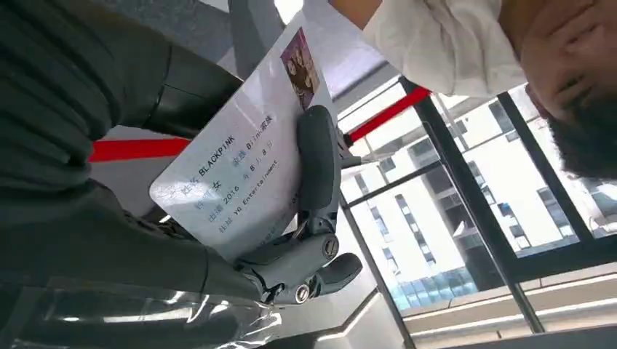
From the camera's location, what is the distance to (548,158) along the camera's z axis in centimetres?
261.1

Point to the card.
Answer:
(247,159)

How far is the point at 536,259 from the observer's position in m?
2.60

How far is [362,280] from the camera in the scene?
130.72 inches

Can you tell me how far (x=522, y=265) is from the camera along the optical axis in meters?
2.65

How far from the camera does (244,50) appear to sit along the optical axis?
1234mm
